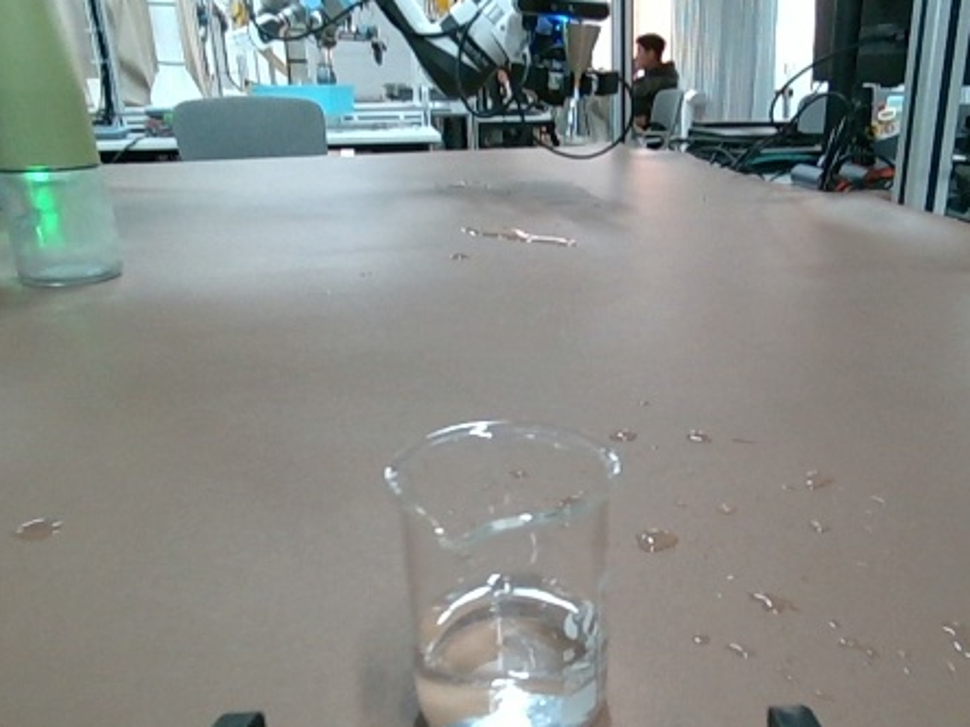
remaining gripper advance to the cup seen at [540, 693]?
0.022 m

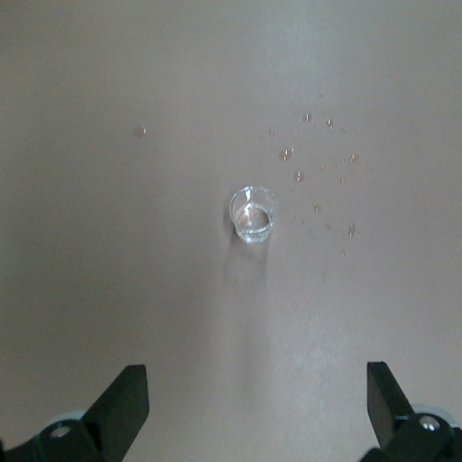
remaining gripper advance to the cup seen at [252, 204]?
0.294 m

